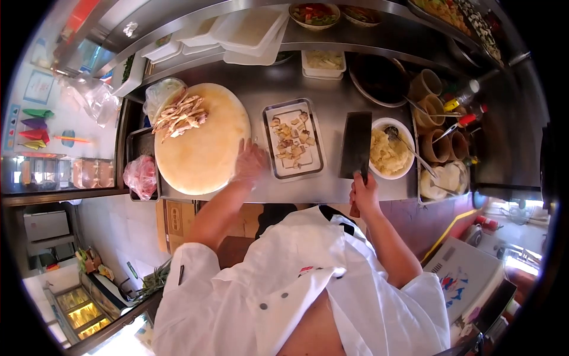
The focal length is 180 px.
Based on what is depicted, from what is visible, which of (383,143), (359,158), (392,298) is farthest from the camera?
(383,143)

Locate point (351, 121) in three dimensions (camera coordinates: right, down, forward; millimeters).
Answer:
(229, -150, 528)

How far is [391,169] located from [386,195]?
17.0cm

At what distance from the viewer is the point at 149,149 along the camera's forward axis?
79.1 centimetres

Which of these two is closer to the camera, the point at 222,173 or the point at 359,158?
the point at 359,158

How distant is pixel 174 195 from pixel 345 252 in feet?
2.72

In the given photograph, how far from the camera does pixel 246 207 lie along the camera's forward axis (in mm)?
1579

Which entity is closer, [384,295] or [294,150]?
[384,295]

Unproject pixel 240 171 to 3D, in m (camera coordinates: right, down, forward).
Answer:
(-0.120, 0.006, 0.560)

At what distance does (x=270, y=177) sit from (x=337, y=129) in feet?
1.14

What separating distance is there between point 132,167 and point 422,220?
2.48m

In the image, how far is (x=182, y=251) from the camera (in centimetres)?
30.5

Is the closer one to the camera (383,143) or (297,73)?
(383,143)

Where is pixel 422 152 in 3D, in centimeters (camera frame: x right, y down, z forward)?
(62.8, -7.5, 60.9)

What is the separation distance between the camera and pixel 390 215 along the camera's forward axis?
143.1 cm

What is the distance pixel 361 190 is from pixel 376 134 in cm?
25.9

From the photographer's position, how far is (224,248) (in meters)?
1.73

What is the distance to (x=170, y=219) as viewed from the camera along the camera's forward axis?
5.524 feet

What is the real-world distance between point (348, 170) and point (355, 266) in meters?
0.32

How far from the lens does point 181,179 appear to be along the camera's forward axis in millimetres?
700

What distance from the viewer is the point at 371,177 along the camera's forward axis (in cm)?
47.0

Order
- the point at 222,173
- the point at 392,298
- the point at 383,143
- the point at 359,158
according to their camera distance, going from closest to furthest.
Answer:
the point at 392,298 < the point at 359,158 < the point at 383,143 < the point at 222,173

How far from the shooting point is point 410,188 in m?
0.66
